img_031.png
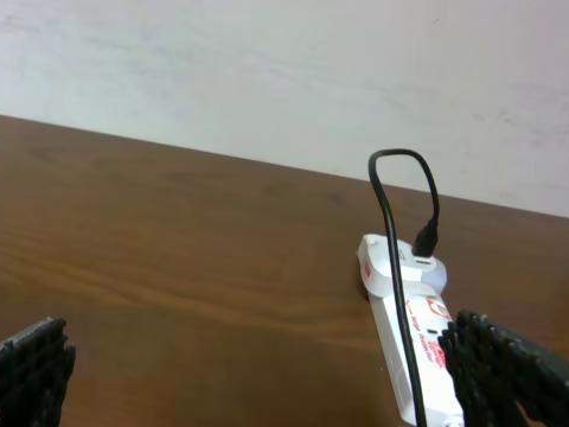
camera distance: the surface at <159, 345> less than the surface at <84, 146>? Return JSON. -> {"answer": true}
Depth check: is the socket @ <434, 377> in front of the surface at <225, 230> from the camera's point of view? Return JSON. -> {"answer": true}
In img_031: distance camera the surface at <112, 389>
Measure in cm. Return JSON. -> {"answer_cm": 24.4}
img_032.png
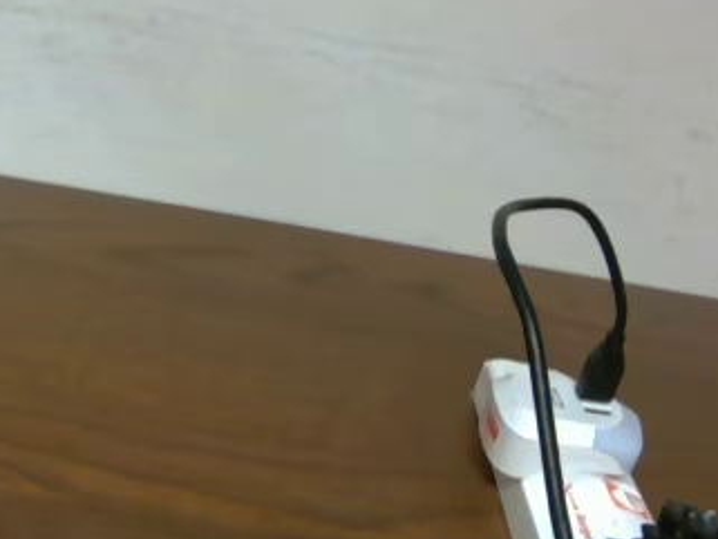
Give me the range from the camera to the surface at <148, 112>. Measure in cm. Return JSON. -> {"answer_cm": 57.9}
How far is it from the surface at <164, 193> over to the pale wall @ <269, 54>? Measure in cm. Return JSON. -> {"answer_cm": 14.5}
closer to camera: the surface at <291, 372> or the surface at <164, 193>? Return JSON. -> {"answer": "surface at <291, 372>"}
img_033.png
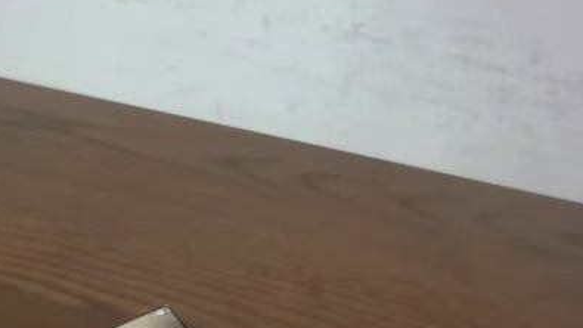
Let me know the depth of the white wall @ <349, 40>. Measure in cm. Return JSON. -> {"answer_cm": 58.1}
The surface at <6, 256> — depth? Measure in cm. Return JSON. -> {"answer_cm": 31.9}
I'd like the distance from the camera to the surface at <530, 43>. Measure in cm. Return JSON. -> {"answer_cm": 59.2}
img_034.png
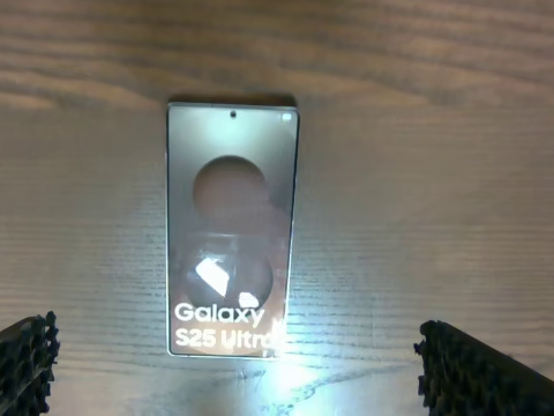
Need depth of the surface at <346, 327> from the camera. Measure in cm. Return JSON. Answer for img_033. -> {"answer_cm": 34.9}
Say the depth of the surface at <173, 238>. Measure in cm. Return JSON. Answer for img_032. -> {"answer_cm": 54.7}
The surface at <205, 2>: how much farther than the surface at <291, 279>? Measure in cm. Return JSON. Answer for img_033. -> {"answer_cm": 17.6}
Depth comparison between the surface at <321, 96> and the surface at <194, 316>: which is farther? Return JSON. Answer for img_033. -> {"answer": "surface at <321, 96>"}
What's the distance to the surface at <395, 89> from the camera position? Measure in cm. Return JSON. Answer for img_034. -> {"answer_cm": 23.2}
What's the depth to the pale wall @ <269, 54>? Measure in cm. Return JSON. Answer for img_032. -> {"answer_cm": 56.5}
